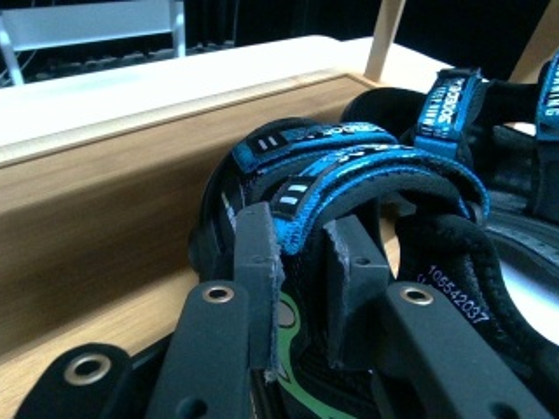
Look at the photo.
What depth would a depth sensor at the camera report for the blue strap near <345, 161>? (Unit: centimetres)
10cm
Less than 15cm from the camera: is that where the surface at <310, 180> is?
Yes
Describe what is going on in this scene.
A dark two-fingered gripper reaches toward black sandals with blue straps, which sit on a light wooden surface. White surfaces and a dark backdrop can be seen behind them.
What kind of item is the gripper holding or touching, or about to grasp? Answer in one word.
Sandal
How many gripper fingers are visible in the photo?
Two fingers.
